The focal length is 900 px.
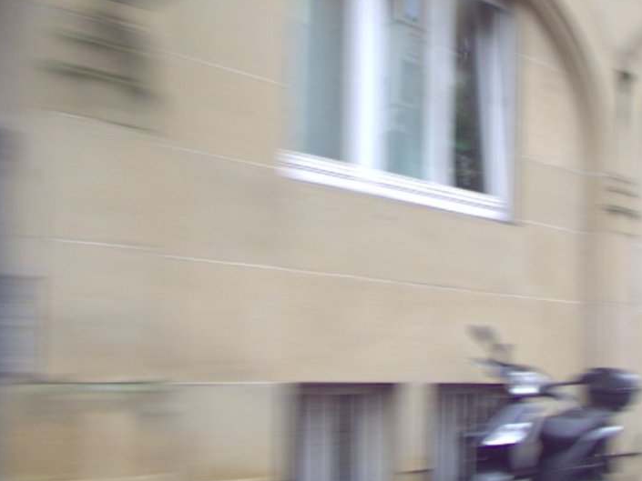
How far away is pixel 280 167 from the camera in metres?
5.16

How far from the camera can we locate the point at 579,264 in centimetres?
694

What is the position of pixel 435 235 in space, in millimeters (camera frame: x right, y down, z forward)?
(754, -30, 5915)

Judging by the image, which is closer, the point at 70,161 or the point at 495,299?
the point at 70,161

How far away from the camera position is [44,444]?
12.9ft

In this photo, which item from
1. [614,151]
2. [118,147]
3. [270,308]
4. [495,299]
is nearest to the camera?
[118,147]

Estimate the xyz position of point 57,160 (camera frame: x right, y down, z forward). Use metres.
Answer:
(-1.15, -0.33, 4.17)

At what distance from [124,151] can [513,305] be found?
3161 millimetres

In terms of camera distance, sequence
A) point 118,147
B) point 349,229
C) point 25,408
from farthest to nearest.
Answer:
1. point 349,229
2. point 118,147
3. point 25,408

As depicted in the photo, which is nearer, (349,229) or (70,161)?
(70,161)

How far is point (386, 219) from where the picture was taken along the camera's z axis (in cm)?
566

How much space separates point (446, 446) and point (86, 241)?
9.17 ft

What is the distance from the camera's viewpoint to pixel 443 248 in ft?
19.5

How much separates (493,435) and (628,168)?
2.81 meters

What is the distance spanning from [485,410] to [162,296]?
7.97ft

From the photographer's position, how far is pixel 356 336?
539 cm

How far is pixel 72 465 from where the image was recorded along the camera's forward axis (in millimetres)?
4003

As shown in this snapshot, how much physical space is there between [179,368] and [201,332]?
0.70 ft

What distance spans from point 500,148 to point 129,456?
12.3 ft

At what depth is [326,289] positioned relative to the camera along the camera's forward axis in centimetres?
526

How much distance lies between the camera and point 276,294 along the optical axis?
5026 millimetres

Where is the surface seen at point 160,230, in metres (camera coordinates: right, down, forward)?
(-0.77, -0.04, 4.53)

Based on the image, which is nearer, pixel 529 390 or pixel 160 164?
pixel 160 164
